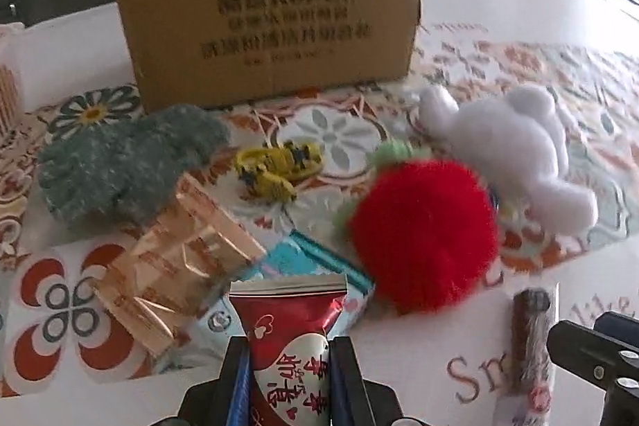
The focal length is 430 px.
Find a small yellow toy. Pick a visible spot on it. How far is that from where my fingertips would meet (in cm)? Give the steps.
Where the fingertips would meet: at (288, 352), depth ≈ 13.1 cm
Small yellow toy: at (281, 170), depth ≈ 26.6 cm
Ahead = object depth − fingertip depth = 26.6 − 13.1 = 13.5 cm
Right of the fingertips ≈ -0.5 cm
Down from the fingertips ≈ -8.0 cm
Total distance = √(ahead² + right² + down²) = √(13.5² + (-0.5)² + (-8.0)²) = 15.7 cm
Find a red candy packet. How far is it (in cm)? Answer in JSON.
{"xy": [289, 381], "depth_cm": 10.7}
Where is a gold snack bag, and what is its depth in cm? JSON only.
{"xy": [177, 270], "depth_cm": 20.1}
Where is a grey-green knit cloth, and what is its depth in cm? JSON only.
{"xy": [128, 166], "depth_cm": 25.1}
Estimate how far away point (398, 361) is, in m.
0.20
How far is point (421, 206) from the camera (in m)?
0.19
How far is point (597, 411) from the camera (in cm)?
17.1
